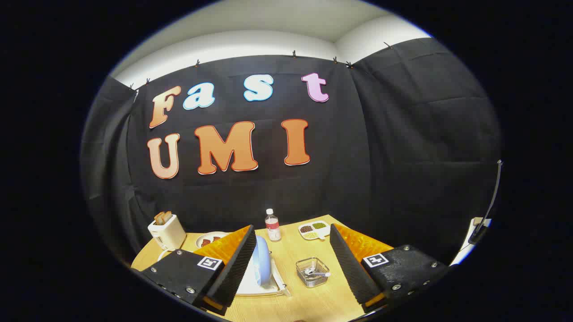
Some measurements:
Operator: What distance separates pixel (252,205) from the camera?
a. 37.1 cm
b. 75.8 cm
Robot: b. 75.8 cm
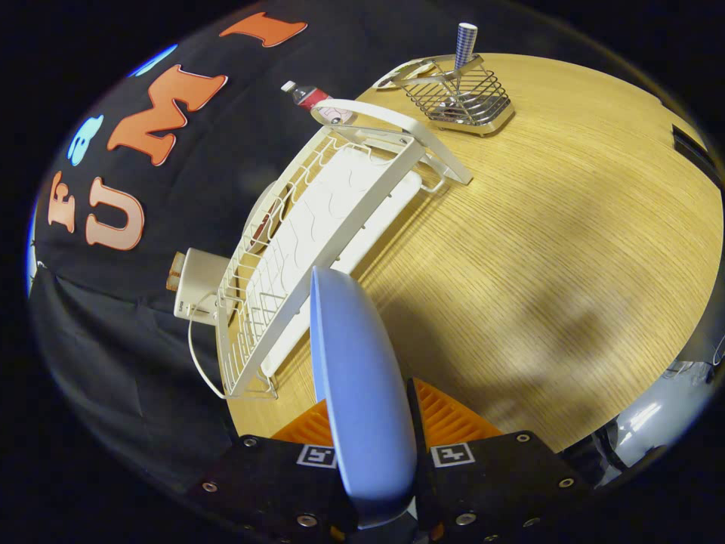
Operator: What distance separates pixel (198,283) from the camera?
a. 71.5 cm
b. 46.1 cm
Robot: b. 46.1 cm
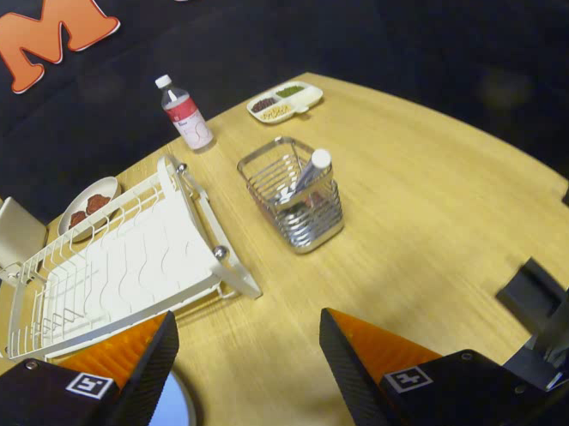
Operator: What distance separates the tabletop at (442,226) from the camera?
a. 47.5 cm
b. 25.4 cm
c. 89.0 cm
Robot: b. 25.4 cm
